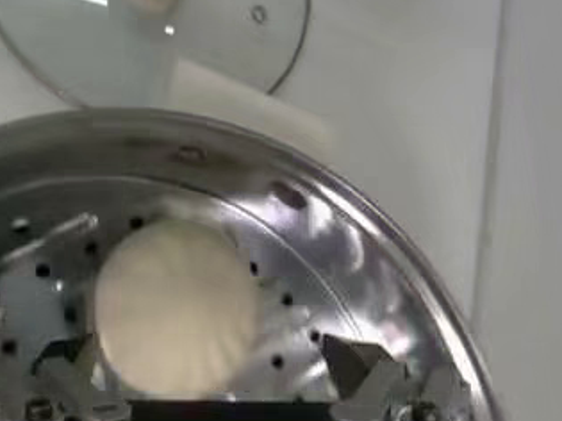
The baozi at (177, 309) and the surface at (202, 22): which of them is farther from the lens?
I'd go with the surface at (202, 22).

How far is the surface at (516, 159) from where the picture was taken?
56.1cm, roughly.

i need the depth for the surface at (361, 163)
It's 52.1cm away.

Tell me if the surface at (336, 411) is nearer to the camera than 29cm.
Yes

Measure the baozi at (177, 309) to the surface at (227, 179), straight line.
Looks like 6.6cm.

